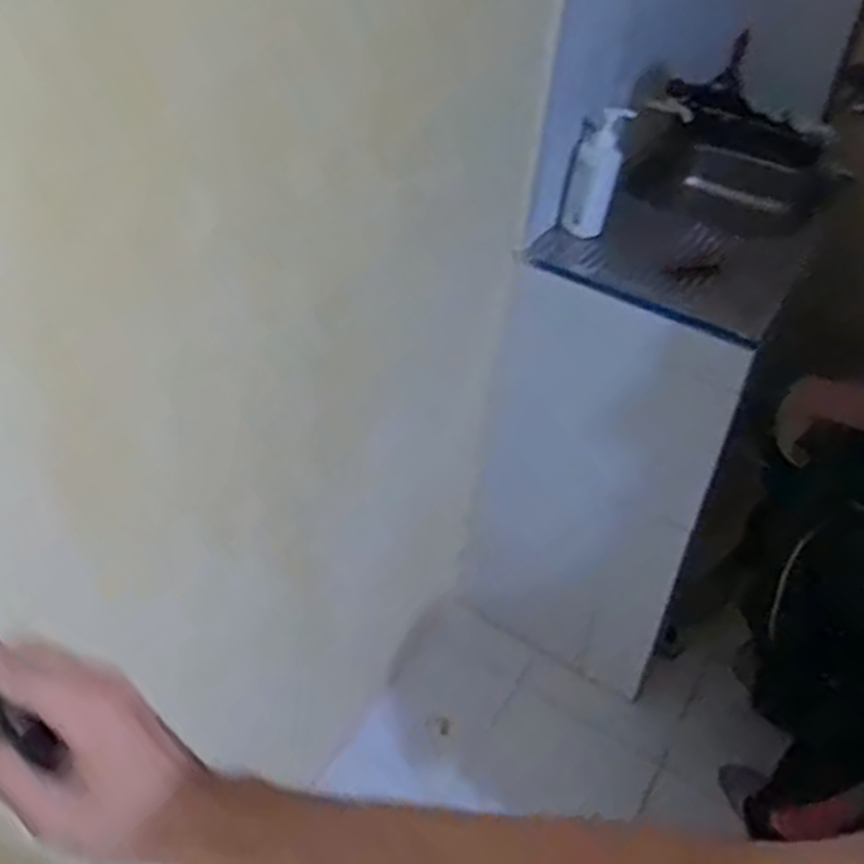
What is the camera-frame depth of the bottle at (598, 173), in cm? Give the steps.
Opposite edges: (613, 107), (575, 238)
True span across the line of sight ≈ 23.0 cm
Span in the image = √((613 - 575)² + (238 - 107)²) = 136 px
Focal length ≈ 930 px
Depth = focal length × true span / span in the image = 930 × 23.0 / 136 = 157.3 cm
